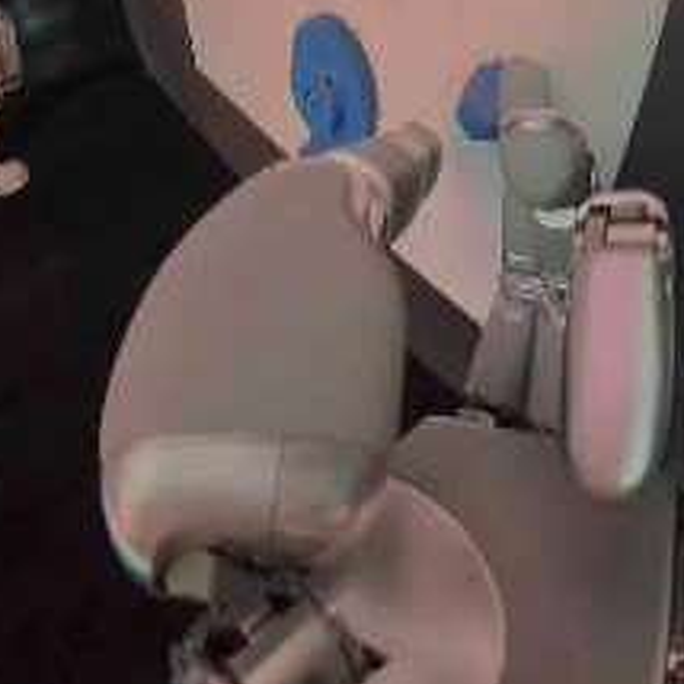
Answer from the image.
Checking: how far is the spot at 660,7 from my camera right now? No need to be exact. 3 in.
How much distance separates the camera from the blue gear-like disc at pixel 337,78? No need to be exact. 7 in.
Judge whether the spot at 247,27 lies more than 7 in away from the camera. Write 1 for yes and 0 for no. 1
Would you say the spot at 528,30 lies more than 3 in from where the camera is? Write 1 for yes and 0 for no. 1
Estimate the camera's range to the spot at 481,4. No need to be exact. 5 in.
Give me the depth of the spot at 429,71. No need to be exact. 6 in.
